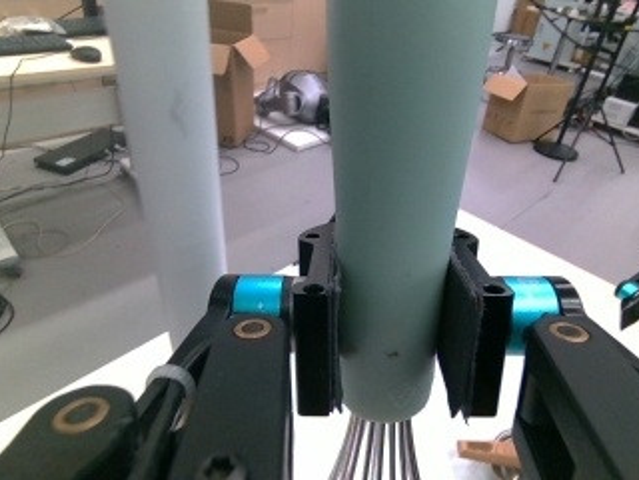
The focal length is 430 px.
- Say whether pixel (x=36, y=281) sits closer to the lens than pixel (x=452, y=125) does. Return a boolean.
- false
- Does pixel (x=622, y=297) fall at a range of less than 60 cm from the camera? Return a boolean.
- true
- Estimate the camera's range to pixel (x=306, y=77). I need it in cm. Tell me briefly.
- It's roughly 257.1 cm from the lens.
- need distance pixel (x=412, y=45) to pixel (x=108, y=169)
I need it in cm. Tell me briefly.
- Straight line: 225.0 cm.
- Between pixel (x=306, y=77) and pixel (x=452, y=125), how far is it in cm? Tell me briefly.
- Around 267.9 cm.
